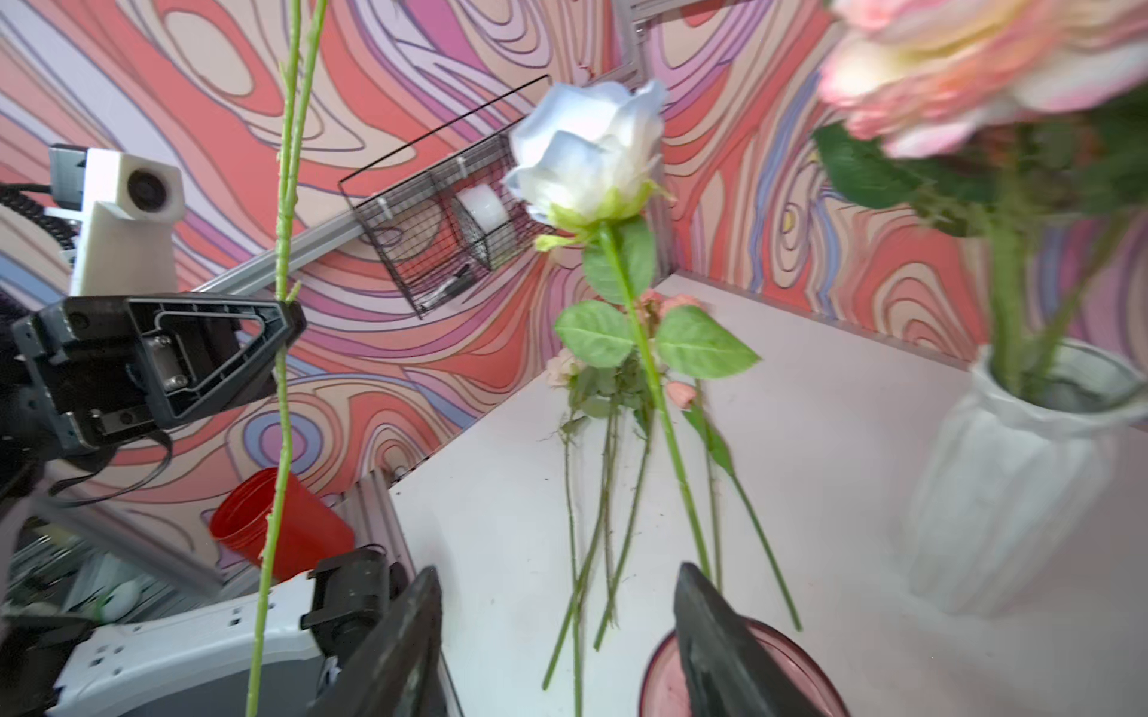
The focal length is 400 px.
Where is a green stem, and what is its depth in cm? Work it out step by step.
Position in the image: (631, 521)
Edges: (598, 649), (650, 441)
Span in pixels = √((650 − 598)² + (649 − 441)²) = 214 px
Physical span ≈ 25.3 cm
Distance from the camera = focal length × physical span ÷ span in pixels = 400 × 25.3 ÷ 214 = 47.3 cm
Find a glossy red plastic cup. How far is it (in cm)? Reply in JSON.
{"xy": [317, 536], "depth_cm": 56.9}
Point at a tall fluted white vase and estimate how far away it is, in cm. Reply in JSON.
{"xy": [1018, 471], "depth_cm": 25.0}
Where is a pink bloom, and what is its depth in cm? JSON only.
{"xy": [934, 70], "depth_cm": 10.6}
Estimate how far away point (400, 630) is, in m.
0.074
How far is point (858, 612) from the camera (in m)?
0.377
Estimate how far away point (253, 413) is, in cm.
60.5
